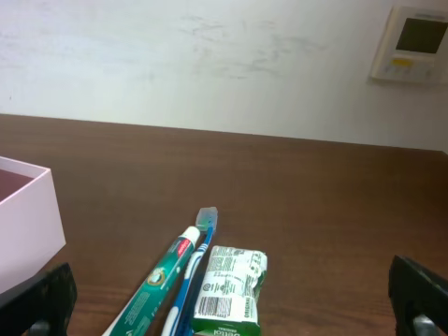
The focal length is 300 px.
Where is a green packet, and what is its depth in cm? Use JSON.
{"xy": [225, 312], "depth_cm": 23.6}
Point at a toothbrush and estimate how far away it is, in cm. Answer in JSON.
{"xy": [207, 218], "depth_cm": 36.2}
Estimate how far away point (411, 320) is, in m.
0.08
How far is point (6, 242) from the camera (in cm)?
22.5
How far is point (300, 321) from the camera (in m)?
0.27
